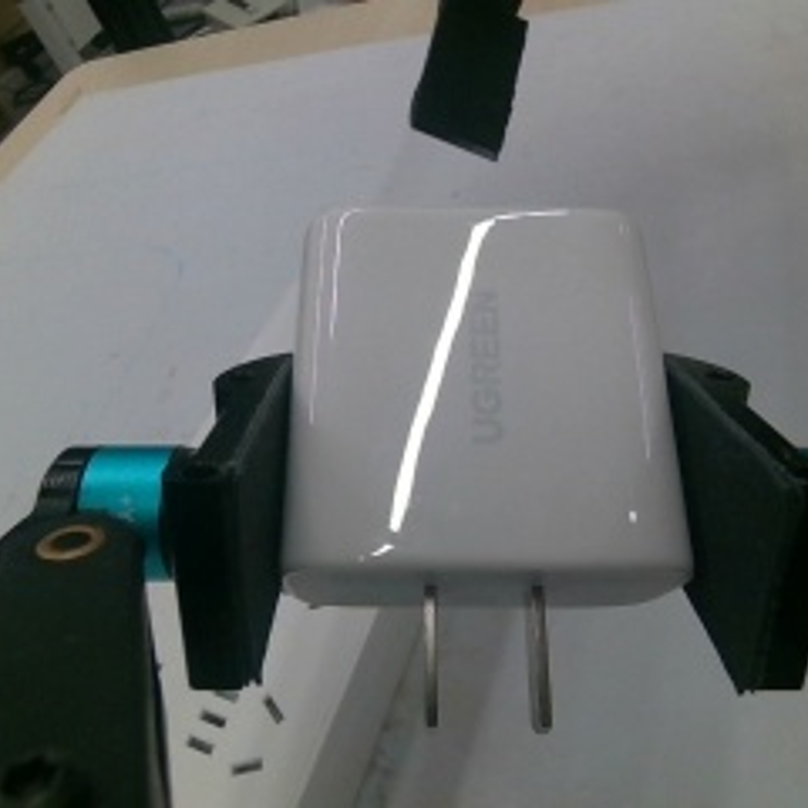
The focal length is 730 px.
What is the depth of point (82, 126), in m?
0.539
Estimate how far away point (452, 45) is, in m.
0.174
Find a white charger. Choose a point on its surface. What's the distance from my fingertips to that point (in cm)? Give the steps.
Where the fingertips would meet: pixel (474, 445), depth ≈ 11.2 cm
White charger: pixel (483, 473), depth ≈ 8.6 cm
Ahead = object depth − fingertip depth = 8.6 − 11.2 = -2.6 cm
Right of the fingertips ≈ -0.1 cm
Down from the fingertips ≈ 0.2 cm
Straight-line distance = √(ahead² + right² + down²) = √((-2.6)² + (-0.1)² + 0.2²) = 2.6 cm
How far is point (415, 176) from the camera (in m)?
0.371
